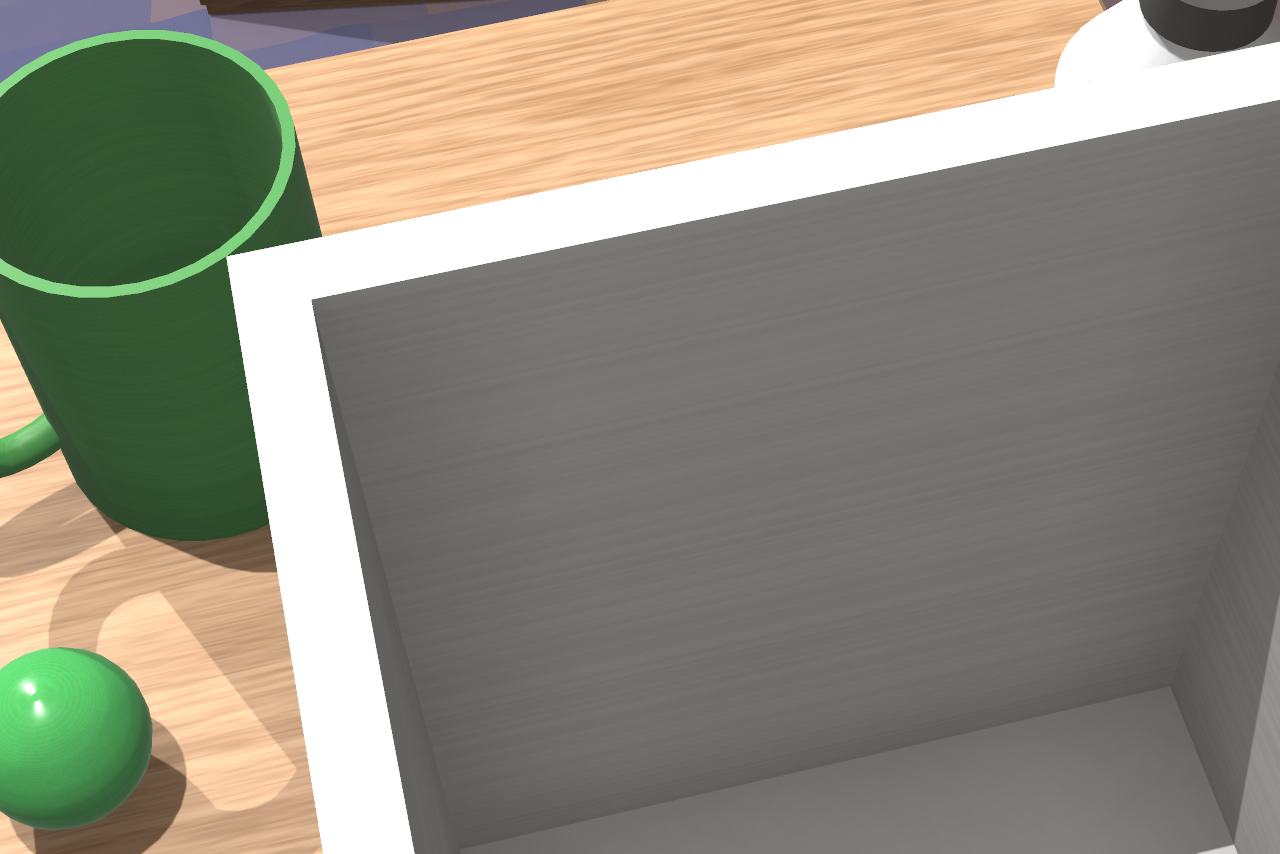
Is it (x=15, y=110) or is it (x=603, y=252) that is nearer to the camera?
(x=603, y=252)

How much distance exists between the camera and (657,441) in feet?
1.351

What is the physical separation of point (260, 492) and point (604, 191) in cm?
23.9

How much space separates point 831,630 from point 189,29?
1579mm

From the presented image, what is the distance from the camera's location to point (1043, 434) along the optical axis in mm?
441

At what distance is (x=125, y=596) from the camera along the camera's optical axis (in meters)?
0.582

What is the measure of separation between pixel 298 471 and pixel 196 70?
0.786 ft

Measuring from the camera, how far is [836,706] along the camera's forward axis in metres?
0.519

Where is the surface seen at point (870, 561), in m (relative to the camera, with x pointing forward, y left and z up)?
(0.467, -0.047, -0.028)

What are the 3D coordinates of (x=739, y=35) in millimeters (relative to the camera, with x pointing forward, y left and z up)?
(681, -30, 117)

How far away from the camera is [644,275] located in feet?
1.215

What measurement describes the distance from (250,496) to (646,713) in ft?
0.445

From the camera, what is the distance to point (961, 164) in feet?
1.200

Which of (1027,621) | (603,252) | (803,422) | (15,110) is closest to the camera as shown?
(603,252)

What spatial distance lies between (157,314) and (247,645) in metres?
0.102

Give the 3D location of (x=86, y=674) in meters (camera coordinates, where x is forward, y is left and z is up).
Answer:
(0.526, 0.128, -0.057)

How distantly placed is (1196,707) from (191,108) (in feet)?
0.933

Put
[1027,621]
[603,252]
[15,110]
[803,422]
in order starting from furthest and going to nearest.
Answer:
[15,110] → [1027,621] → [803,422] → [603,252]

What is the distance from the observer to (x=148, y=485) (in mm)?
569

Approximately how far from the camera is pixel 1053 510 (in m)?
0.467

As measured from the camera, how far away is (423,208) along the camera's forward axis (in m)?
0.649

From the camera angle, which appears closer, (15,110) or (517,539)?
(517,539)

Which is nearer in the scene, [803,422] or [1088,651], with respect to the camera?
[803,422]
